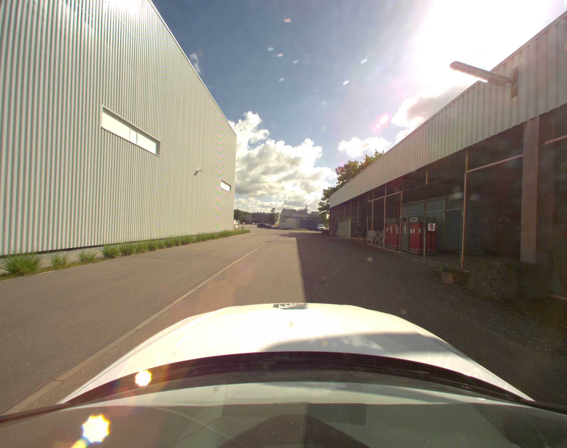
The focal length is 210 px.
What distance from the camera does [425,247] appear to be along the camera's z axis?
8.92 m

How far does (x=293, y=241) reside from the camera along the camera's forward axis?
61.4 ft

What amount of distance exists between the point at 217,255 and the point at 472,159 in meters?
14.5

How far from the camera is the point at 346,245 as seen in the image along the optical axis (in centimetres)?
1518

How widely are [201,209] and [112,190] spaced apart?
33.0ft

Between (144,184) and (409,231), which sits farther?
(144,184)

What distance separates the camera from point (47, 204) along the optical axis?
25.7ft

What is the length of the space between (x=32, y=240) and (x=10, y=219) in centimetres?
94

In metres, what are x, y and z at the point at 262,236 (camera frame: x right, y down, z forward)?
(-2.91, 1.60, 24.50)

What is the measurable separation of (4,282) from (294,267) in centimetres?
718

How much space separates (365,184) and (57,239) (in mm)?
16767

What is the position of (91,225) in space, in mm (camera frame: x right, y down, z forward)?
(-8802, 123, 9514)

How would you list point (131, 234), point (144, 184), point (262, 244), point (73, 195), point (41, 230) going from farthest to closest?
point (262, 244) > point (144, 184) > point (131, 234) > point (73, 195) > point (41, 230)

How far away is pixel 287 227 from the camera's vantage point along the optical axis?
58859 mm

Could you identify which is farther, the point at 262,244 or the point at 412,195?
the point at 412,195

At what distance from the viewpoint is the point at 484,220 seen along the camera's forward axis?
10.2m

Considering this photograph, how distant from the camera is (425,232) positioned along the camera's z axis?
28.9 ft

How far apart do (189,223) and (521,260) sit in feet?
63.6

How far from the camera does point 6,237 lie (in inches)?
265

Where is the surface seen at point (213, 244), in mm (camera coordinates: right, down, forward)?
(-5041, 1467, 14433)

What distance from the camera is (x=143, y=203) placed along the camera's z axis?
12.7m

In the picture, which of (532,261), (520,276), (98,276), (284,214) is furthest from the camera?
(284,214)

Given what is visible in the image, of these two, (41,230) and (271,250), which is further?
(271,250)
